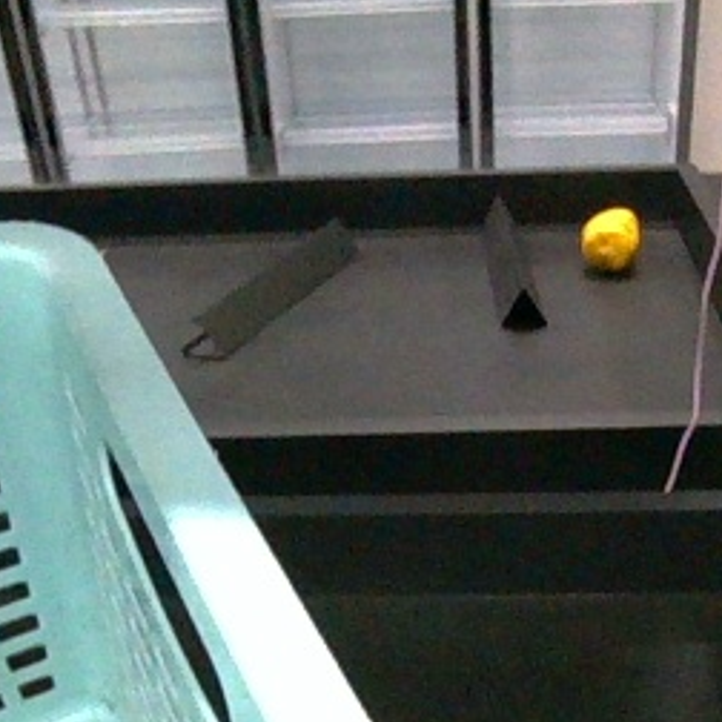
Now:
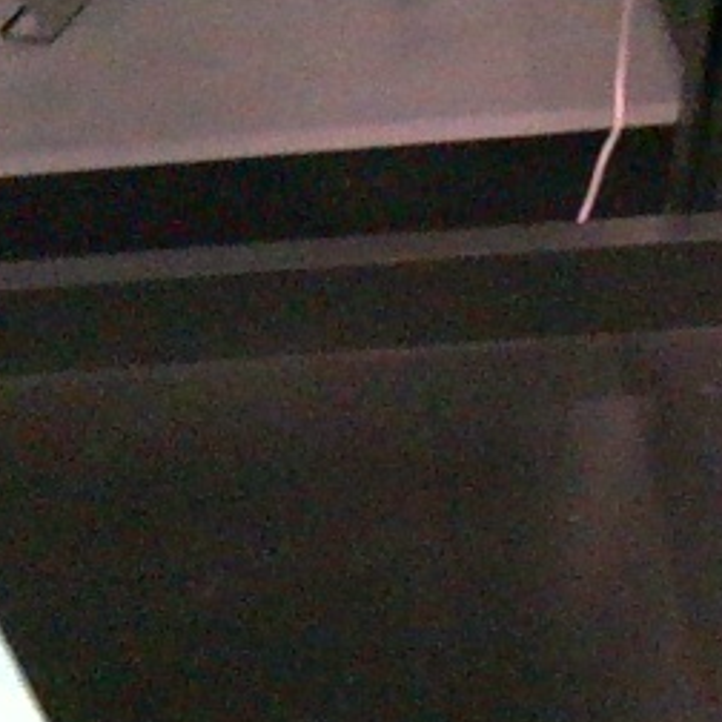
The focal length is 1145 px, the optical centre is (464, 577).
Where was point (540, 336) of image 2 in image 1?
[625, 591]
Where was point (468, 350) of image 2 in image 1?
[560, 599]
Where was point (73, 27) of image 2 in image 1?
[243, 349]
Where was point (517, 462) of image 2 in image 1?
[600, 689]
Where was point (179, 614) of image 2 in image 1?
out of view
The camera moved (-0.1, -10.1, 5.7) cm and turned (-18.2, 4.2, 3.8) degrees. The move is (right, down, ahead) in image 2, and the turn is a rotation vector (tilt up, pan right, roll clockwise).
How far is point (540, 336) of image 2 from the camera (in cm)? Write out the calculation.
Same point in image 1: (625, 591)
Lens distortion: small
Corrected for the turn = (625, 591) rotated by (18.2, -4.2, -3.8) degrees = (533, 209)
Disparity in y = 209 - 336 = -127 px
Pixels from centre = 209 - 577 = -368 px
Depth = (focal length · move down - pixels from centre · move ahead) / disparity = (1145 · (-10.1) - (-368) · 5.7) / (-127) = (-11564.5 - (-2097.6)) / (-127) = -9466.9 / (-127) = 74.5 cm
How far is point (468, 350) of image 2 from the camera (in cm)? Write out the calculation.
Same point in image 1: (560, 599)
Lens distortion: small
Corrected for the turn = (560, 599) rotated by (18.2, -4.2, -3.8) degrees = (466, 221)
Disparity in y = 221 - 350 = -129 px
Pixels from centre = 221 - 577 = -356 px
Depth = (focal length · move down - pixels from centre · move ahead) / disparity = (1145 · (-10.1) - (-356) · 5.7) / (-129) = (-11564.5 - (-2029.2)) / (-129) = -9535.3 / (-129) = 73.9 cm
